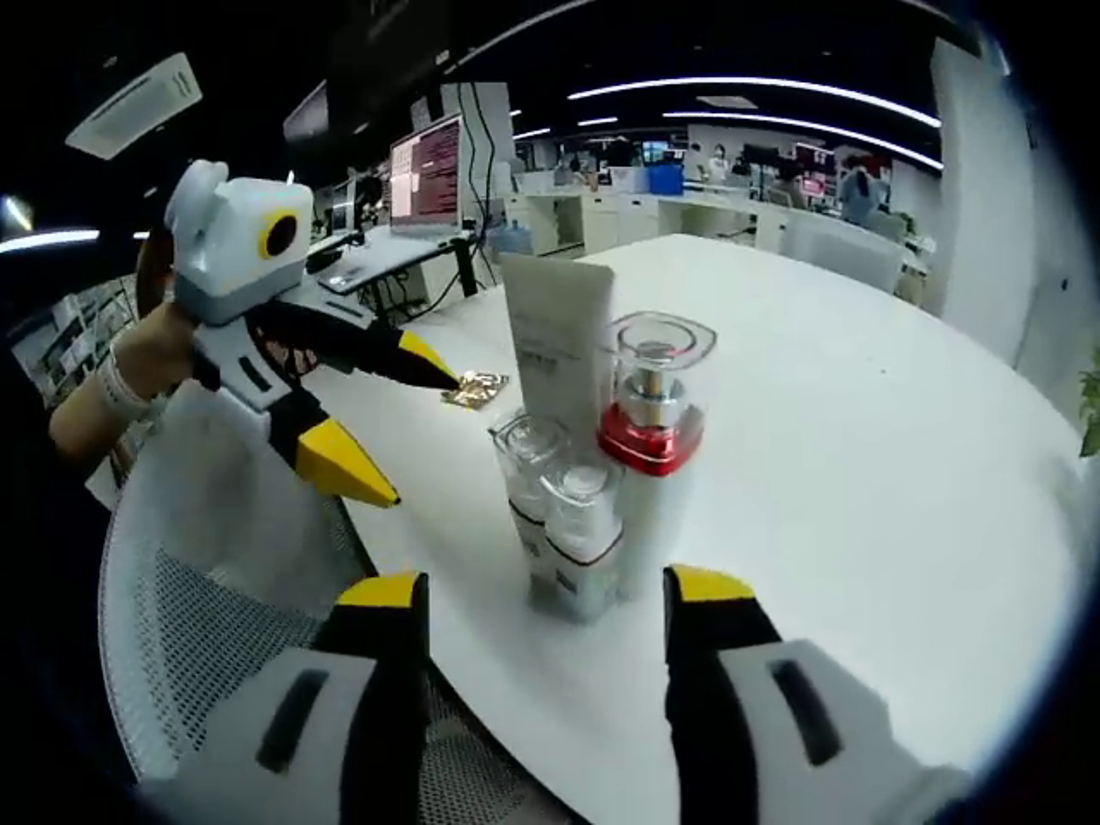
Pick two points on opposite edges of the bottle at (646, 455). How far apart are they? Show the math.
Real span ≈ 3.5 cm
Endpoints: (602, 450), (691, 462)
Span in the image = √((691 - 602)² + (462 - 450)²) = 90 px
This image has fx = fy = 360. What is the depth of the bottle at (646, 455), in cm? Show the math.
Depth = focal length × real span / span in the image = 360 × 3.5 / 90 = 14.0 cm
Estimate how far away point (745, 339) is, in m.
0.443
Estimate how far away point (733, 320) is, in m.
0.491
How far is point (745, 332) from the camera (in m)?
0.459
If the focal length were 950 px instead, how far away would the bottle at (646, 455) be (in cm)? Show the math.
Depth = focal length × real span / span in the image = 950 × 3.5 / 90 = 36.9 cm
